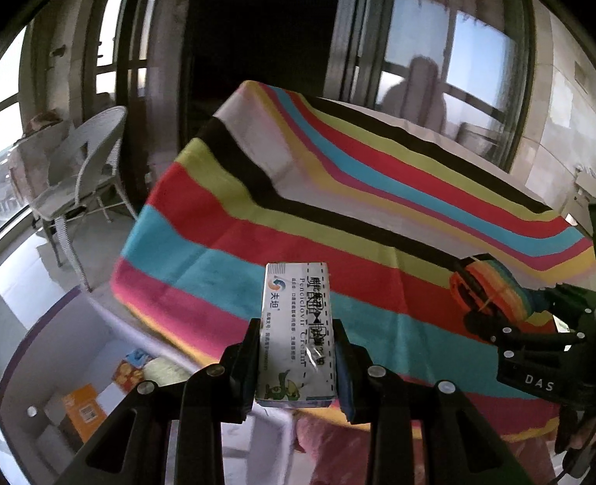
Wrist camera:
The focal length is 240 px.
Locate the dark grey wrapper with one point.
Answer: Not found
Tell me if the surface at (157, 291) is farther away than the striped tablecloth at (337, 211).
Answer: No
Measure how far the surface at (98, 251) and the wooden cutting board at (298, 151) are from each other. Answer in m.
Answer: Not found
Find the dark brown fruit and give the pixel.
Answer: Not in frame
